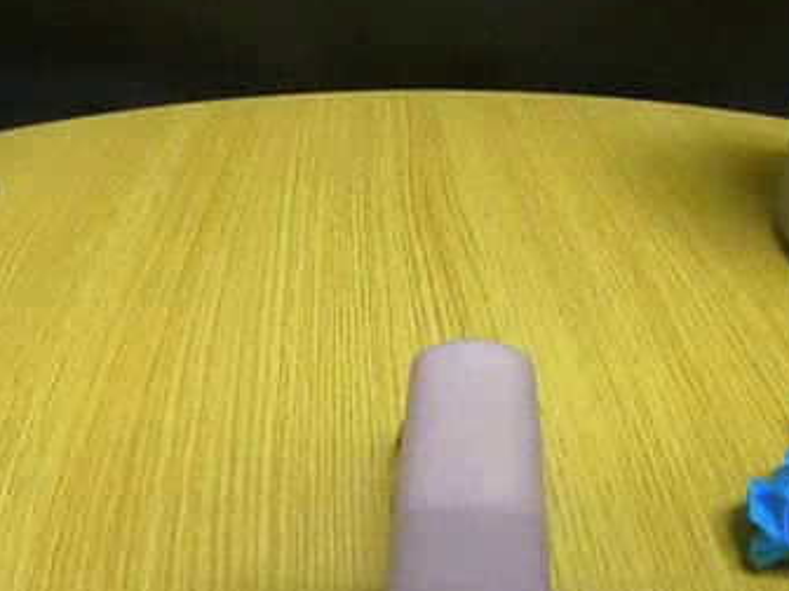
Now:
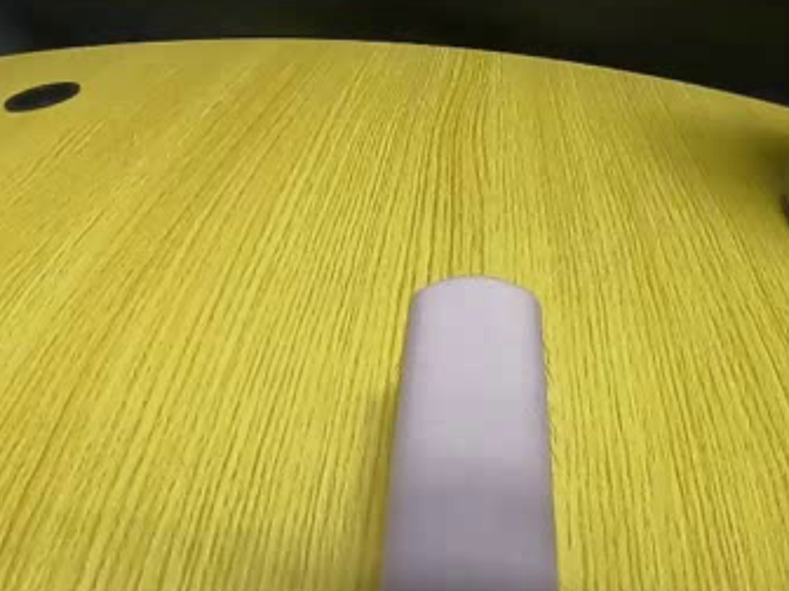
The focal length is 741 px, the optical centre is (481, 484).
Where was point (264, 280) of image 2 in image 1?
[297, 423]
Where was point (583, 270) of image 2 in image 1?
[620, 358]
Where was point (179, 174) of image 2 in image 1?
[150, 290]
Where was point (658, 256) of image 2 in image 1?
[684, 326]
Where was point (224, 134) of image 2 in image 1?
[182, 231]
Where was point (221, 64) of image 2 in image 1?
[148, 138]
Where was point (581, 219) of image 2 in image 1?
[596, 292]
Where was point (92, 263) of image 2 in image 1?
[92, 422]
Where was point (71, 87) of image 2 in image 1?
out of view
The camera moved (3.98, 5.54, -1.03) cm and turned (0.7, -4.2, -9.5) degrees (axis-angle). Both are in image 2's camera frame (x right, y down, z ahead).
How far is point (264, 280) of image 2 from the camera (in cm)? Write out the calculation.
Same point in image 1: (297, 423)
Lens distortion: too large to triangulate
Depth ≈ 24.9 cm
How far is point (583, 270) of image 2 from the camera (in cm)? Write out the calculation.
Same point in image 1: (620, 358)
Lens distortion: too large to triangulate
Depth ≈ 27.7 cm
